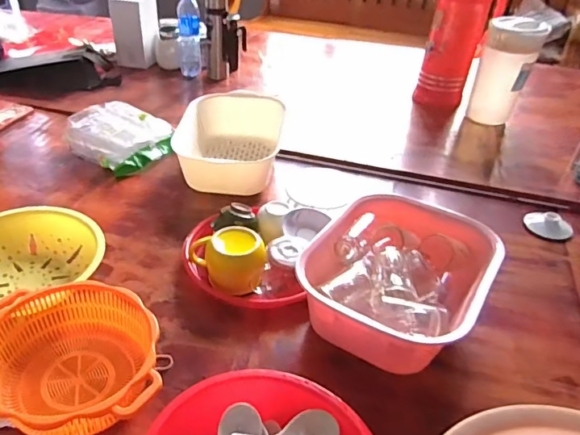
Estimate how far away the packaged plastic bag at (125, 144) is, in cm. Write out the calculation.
Edges: (65, 136), (171, 136)
Actual size ≈ 25.0 cm
Apparent size = 171 - 65 = 106 px
Focal length ≈ 480 px
Distance = focal length * actual size / apparent size = 480 * 25.0 / 106 = 113.2 cm
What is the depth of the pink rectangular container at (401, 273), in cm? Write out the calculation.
Edges: (313, 239), (477, 321)
Actual size ≈ 27.0 cm
Apparent size = sqrt((477 - 313)^2 + (321 - 239)^2) = 183 px
Distance = focal length * actual size / apparent size = 480 * 27.0 / 183 = 70.8 cm
